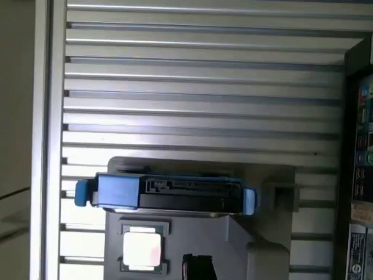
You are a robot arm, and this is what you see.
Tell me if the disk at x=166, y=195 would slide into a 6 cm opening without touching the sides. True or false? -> True.
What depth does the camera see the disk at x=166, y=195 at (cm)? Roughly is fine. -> 19
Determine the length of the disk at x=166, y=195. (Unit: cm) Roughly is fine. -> 11
